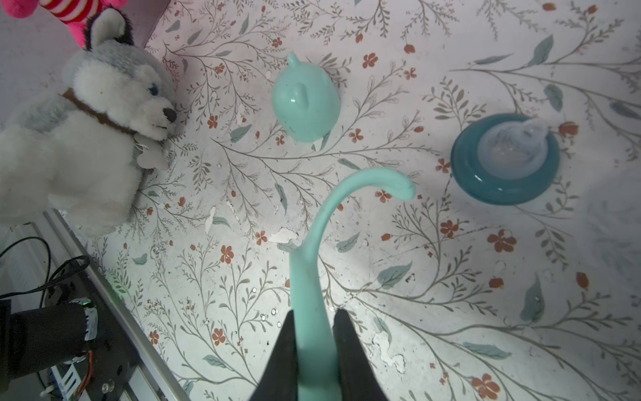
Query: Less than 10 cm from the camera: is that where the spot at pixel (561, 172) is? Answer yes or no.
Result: no
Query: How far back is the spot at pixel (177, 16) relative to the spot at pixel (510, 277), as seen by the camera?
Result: 20.7 cm
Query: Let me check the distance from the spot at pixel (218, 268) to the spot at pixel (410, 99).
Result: 26.0 cm
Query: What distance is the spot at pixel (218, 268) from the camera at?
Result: 25.1 cm
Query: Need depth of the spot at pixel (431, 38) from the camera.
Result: 21.9 cm
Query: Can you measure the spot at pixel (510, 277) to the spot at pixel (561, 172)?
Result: 8.2 cm
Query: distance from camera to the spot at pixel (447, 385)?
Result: 16.5 cm
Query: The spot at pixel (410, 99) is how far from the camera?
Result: 21.5 cm
